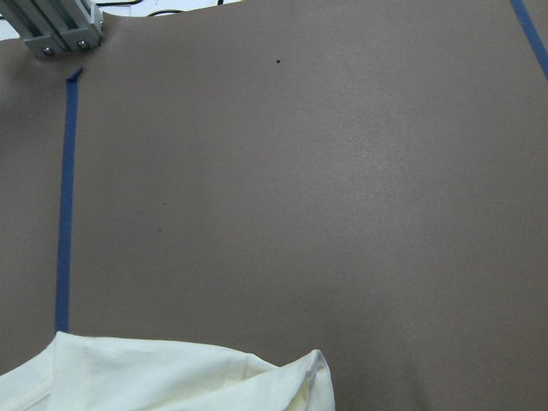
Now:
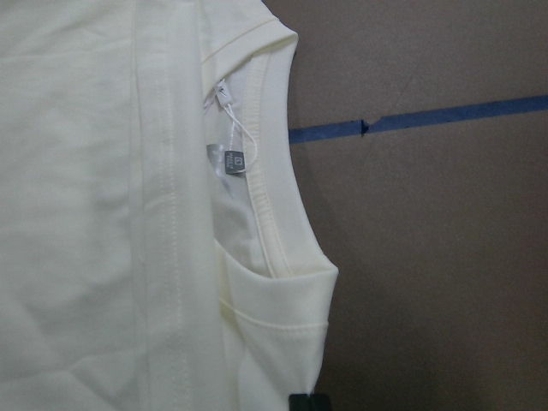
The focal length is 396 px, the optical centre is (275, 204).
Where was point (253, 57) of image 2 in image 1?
out of view
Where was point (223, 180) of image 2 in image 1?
out of view
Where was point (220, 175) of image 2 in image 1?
out of view
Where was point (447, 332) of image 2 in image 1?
out of view
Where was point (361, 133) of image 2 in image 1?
out of view
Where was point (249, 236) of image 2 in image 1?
out of view
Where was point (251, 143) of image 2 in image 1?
out of view
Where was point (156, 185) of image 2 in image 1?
out of view
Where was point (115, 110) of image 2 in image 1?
out of view
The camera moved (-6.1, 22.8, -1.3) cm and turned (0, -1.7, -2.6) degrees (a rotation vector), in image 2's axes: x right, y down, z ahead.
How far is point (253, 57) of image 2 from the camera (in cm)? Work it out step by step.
Match in image 1: out of view, so can't triangulate
Estimated depth: about 25.4 cm
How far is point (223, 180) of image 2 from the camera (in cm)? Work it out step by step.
Match in image 1: out of view, so can't triangulate
Estimated depth: about 22.7 cm
